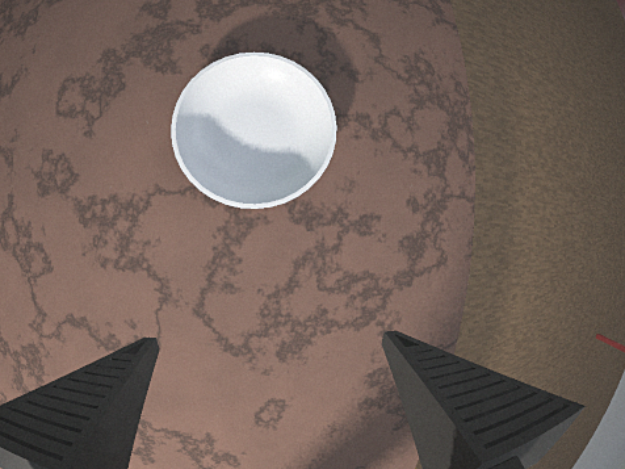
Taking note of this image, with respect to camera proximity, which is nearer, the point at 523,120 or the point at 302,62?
the point at 302,62

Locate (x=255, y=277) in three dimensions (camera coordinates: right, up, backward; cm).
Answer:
(-4.1, -3.1, -21.0)

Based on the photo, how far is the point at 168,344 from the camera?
20.2cm

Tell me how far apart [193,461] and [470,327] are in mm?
1296

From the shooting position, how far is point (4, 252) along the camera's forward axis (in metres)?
0.161

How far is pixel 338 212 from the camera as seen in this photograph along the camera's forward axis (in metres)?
0.216

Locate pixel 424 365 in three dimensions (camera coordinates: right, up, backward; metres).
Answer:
(0.031, -0.034, -0.070)

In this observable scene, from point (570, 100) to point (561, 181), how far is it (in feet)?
1.889

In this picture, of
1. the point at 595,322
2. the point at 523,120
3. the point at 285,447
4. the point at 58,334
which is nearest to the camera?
the point at 58,334

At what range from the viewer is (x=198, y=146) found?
183mm

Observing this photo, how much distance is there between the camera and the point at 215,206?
199 mm

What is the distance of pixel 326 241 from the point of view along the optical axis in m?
0.217

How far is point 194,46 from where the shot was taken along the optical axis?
0.181 m

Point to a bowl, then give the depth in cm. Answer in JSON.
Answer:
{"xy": [254, 130], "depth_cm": 19.4}

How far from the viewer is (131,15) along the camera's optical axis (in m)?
0.165

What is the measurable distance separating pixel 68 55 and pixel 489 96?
1444mm

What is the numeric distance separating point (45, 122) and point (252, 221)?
0.201 metres

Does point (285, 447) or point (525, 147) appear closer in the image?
point (285, 447)
